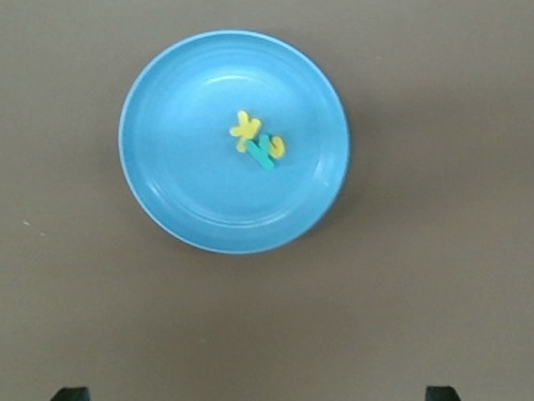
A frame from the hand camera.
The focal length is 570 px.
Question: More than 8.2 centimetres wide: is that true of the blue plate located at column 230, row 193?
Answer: yes

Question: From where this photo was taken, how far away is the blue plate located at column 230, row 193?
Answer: 52.2 centimetres

